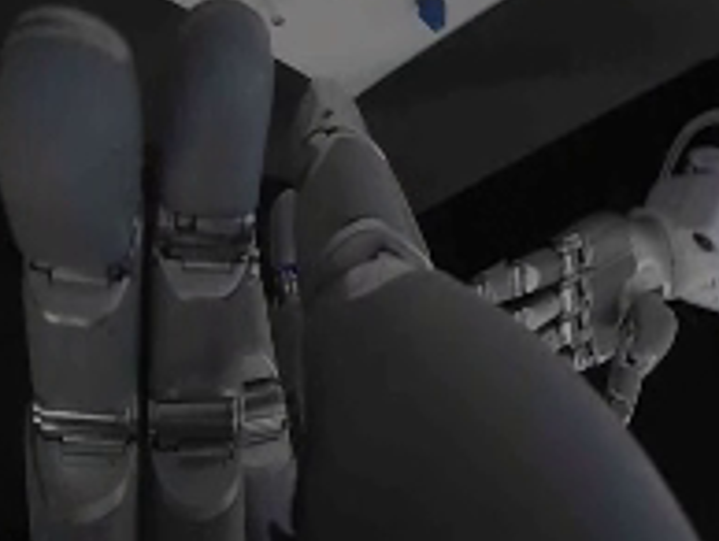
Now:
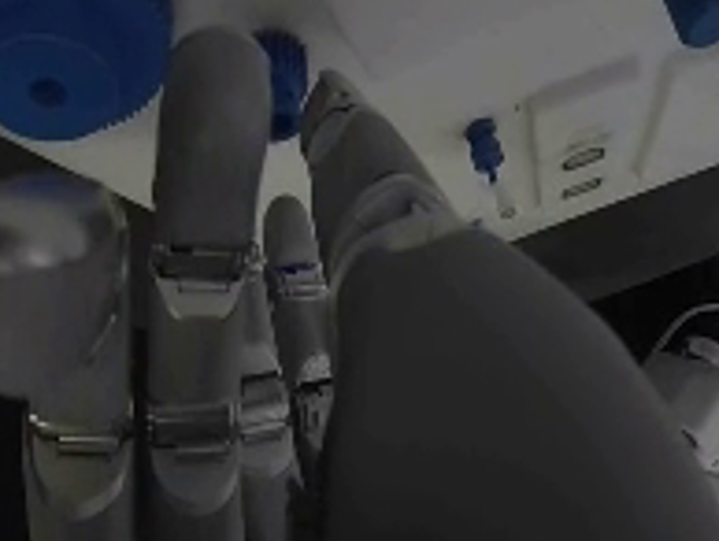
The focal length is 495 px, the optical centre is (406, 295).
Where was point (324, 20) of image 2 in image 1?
out of view
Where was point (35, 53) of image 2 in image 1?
out of view
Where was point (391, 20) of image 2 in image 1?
out of view
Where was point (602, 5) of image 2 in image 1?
out of view
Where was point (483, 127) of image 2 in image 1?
out of view
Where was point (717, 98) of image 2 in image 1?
out of view
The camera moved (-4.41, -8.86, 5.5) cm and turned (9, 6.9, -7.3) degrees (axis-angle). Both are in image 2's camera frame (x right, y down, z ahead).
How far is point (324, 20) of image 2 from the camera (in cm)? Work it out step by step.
Match in image 1: out of view, so can't triangulate
Estimated depth: about 13.2 cm
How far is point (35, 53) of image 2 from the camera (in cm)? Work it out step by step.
Match in image 1: out of view, so can't triangulate
Estimated depth: about 8.5 cm
